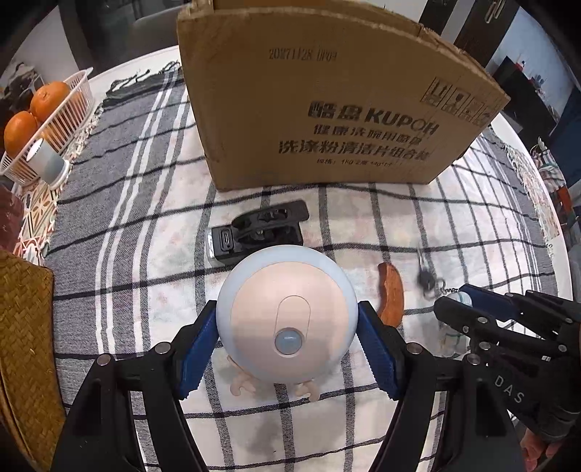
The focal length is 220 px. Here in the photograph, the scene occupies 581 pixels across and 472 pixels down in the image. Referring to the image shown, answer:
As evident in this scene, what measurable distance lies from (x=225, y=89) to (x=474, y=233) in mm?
298

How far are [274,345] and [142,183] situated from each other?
20.2 centimetres

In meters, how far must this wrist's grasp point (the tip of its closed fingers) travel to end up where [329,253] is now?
0.068

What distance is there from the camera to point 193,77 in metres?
0.079

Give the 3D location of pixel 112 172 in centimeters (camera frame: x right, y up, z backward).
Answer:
(-20.3, 8.6, -18.8)

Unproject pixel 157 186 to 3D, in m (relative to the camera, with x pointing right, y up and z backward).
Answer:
(-0.128, 0.059, -0.186)

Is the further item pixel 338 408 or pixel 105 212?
pixel 105 212

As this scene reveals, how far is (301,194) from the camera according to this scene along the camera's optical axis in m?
0.197

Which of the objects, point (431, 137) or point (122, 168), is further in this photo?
point (122, 168)

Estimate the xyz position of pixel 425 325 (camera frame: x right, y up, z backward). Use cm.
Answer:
(12.5, -7.2, -16.8)

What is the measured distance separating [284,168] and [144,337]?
17.9 centimetres

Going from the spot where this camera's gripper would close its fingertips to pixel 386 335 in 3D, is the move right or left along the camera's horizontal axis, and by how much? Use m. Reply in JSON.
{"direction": "right", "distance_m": 0.042}

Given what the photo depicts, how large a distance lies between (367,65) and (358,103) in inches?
1.12

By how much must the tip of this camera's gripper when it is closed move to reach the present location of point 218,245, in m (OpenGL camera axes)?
(-0.049, 0.035, -0.023)

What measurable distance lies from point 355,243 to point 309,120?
0.356ft

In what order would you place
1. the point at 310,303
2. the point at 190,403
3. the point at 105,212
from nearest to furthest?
the point at 310,303
the point at 190,403
the point at 105,212

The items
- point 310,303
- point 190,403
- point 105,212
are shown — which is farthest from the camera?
point 105,212

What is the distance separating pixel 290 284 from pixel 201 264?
0.102 m

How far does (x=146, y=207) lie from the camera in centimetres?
17.9

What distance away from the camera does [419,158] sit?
166mm

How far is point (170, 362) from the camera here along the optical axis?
0.224 feet

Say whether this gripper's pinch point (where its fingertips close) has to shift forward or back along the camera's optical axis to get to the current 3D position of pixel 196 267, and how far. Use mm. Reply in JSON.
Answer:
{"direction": "forward", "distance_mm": 36}

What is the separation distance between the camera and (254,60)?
0.253 feet

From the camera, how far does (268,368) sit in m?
0.092

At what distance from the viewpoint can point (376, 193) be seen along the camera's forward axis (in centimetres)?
20.6

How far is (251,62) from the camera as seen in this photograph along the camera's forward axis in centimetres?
7.8

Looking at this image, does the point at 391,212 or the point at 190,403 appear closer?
the point at 190,403
